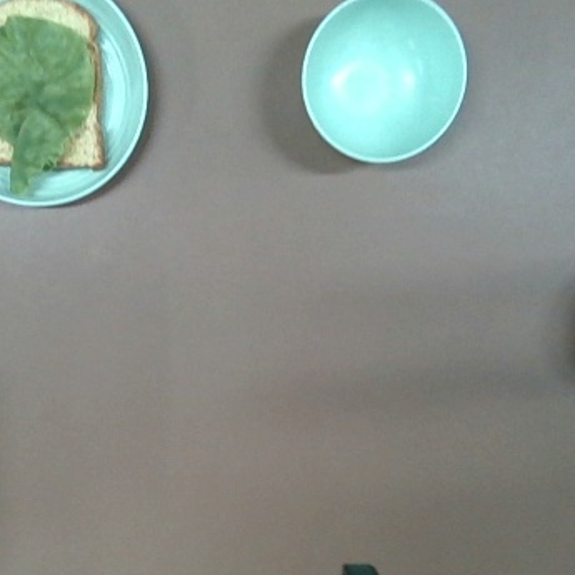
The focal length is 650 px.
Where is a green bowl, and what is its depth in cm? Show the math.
Pixel: (384, 69)
Endpoints: (302, 75), (465, 75)
Span in pixels = 465 - 302 = 163 px
Physical span: about 13.5 cm
Depth = focal length * physical span / span in pixels = 650 * 13.5 / 163 = 53.8 cm
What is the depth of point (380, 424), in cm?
64.2
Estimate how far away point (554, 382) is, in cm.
63.1
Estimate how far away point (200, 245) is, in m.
0.611
